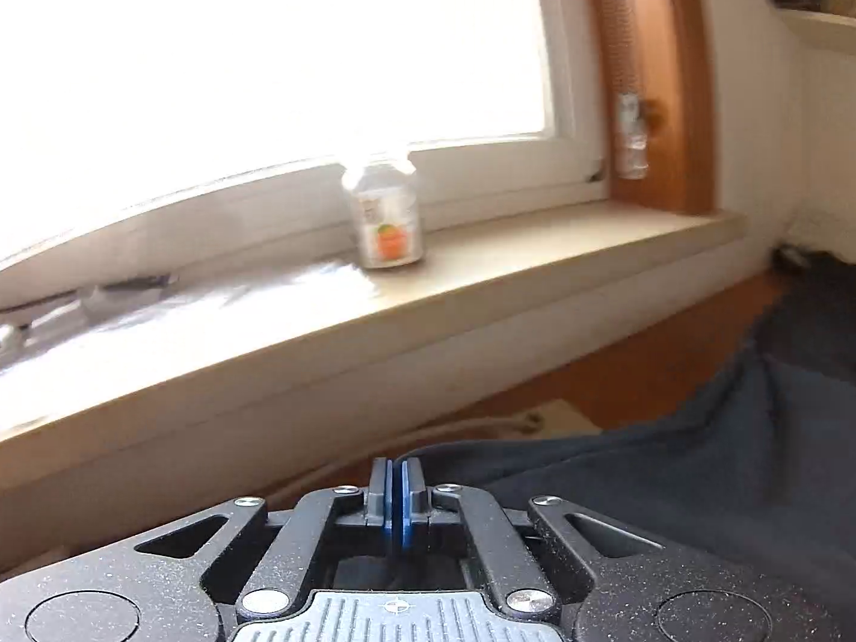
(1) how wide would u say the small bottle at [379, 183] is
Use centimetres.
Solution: about 4.2 centimetres
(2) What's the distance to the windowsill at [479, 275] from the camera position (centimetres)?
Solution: about 26.4 centimetres
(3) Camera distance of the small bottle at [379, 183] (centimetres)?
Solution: about 26.9 centimetres
